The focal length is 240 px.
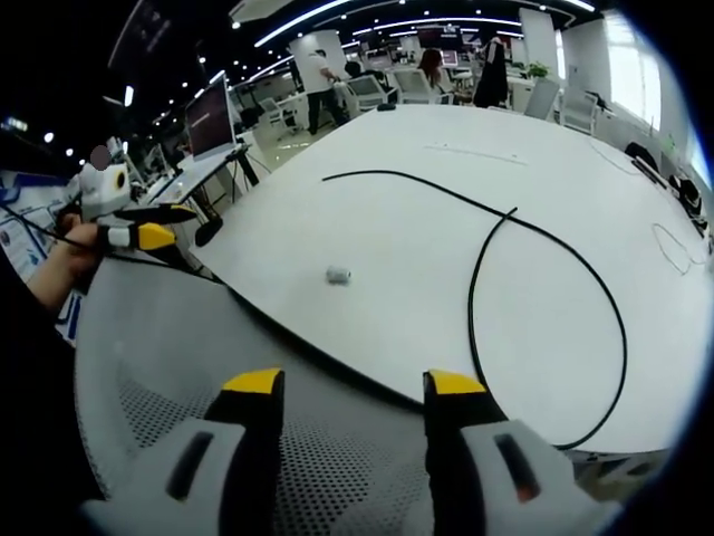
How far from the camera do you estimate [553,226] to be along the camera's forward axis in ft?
0.961

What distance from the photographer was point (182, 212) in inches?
9.62

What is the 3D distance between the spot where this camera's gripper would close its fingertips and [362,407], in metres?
0.110

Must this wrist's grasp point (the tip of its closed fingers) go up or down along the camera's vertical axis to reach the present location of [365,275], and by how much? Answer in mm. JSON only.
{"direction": "up", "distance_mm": 56}

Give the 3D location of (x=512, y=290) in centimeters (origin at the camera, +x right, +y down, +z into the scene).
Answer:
(19.9, 2.5, 25.2)

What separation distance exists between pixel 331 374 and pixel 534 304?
0.872 feet

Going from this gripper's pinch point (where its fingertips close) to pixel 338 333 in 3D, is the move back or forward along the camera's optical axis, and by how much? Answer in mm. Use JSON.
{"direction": "forward", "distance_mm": 157}

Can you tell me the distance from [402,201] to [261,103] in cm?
484.2

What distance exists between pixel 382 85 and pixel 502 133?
8.145 ft

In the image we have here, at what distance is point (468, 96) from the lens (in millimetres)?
1960

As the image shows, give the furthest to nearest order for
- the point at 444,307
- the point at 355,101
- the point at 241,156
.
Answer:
the point at 355,101, the point at 241,156, the point at 444,307

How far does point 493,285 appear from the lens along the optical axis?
0.872 feet

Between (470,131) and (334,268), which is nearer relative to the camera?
(334,268)

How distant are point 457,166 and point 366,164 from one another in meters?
0.230

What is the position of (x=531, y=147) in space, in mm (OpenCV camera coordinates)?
(510, -358, 474)

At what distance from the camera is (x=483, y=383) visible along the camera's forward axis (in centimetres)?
19.6

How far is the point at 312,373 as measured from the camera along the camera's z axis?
0.256 metres

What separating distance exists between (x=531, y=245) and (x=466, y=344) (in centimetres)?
19.6

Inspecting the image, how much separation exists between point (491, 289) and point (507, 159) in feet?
1.353

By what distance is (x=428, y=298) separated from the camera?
0.281 meters

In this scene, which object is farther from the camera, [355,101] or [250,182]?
[355,101]

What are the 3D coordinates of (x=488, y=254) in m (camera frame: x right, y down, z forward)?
(0.187, -0.024, 0.298)

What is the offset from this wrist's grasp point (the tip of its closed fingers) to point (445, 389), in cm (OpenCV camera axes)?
(3.2, -1.4, -4.4)

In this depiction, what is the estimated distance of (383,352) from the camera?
0.829 feet

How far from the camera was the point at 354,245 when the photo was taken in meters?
0.376

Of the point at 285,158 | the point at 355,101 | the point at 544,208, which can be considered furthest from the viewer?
the point at 285,158

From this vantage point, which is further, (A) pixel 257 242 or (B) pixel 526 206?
(A) pixel 257 242
